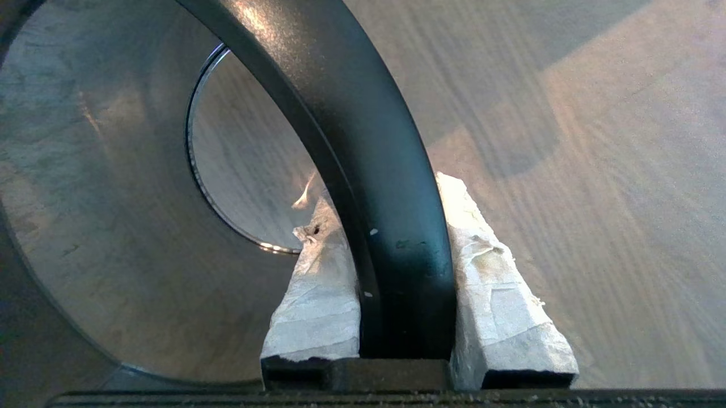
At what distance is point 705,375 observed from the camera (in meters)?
0.545

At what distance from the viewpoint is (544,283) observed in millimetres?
493

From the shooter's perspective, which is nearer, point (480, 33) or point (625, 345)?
point (480, 33)

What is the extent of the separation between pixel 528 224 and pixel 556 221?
35mm

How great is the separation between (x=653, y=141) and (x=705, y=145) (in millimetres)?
68

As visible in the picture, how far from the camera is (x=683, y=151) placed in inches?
17.64

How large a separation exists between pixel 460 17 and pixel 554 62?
4.72 inches

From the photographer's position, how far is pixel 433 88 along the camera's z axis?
0.427m

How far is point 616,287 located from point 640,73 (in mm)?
276

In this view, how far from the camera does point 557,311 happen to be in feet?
1.647

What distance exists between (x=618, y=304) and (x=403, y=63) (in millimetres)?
438

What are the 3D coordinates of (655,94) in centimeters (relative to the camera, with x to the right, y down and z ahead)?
(34.0, -13.2, 42.8)

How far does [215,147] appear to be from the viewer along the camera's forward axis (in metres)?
0.462

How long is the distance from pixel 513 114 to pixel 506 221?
135mm

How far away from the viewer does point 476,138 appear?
1.452 ft

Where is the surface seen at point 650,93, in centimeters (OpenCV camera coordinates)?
(33.5, -13.3, 42.8)

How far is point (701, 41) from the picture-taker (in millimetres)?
418

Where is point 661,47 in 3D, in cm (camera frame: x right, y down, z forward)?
(33.7, -18.2, 41.6)

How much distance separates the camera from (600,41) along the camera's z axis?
1.352ft
